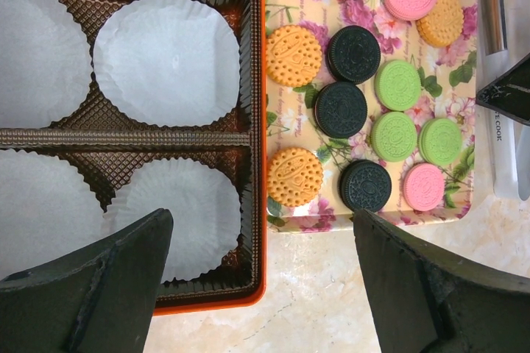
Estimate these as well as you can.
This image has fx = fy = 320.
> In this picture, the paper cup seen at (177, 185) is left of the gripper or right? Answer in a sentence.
Aligning the TCP with the paper cup seen at (177, 185) requires a shift to the left.
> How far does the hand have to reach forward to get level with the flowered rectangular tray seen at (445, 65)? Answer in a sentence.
Only counting the approach direction, the flowered rectangular tray seen at (445, 65) is forward of the fingertip plane by 194 millimeters.
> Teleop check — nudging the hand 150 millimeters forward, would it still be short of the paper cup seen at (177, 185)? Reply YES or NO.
NO
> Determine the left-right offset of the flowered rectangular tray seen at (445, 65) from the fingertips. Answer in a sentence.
To be in line with the flowered rectangular tray seen at (445, 65), the fingertips should slide 176 millimeters to the right.
